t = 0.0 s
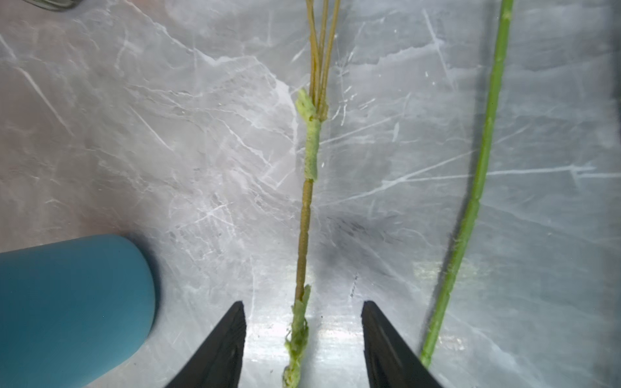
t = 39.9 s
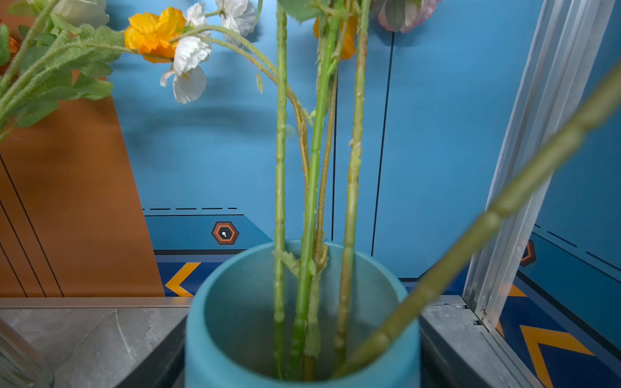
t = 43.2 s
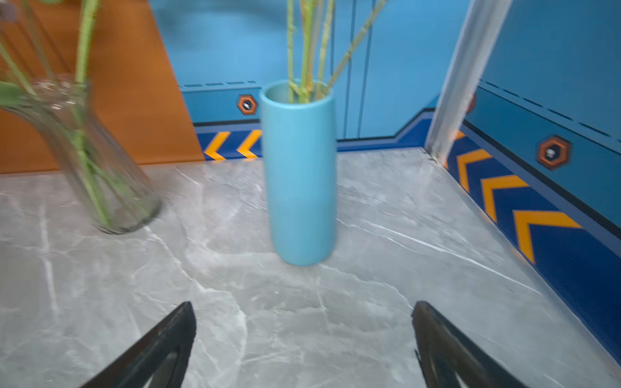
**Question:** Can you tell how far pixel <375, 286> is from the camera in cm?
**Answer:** 29.5 cm

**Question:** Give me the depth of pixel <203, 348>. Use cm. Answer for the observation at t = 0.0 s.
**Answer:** 7.0 cm

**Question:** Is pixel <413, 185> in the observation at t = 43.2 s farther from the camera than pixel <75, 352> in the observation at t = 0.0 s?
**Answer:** yes

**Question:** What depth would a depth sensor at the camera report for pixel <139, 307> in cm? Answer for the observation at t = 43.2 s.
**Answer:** 28.0 cm

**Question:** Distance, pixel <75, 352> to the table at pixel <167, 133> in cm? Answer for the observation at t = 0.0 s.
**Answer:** 15.1 cm

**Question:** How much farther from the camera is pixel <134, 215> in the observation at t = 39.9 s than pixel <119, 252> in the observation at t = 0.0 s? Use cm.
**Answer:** 19.8 cm

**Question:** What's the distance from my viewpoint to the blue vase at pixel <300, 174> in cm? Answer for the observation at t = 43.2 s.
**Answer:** 22.5 cm

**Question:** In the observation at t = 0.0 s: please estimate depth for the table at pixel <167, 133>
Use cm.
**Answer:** 18.3 cm

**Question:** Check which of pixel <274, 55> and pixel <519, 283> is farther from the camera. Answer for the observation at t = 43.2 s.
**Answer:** pixel <274, 55>

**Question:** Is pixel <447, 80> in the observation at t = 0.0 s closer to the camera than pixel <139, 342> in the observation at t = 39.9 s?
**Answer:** yes

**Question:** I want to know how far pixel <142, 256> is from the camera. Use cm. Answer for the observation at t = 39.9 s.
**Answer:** 39.4 cm

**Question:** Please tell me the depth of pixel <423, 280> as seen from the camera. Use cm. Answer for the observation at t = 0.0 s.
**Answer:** 13.2 cm

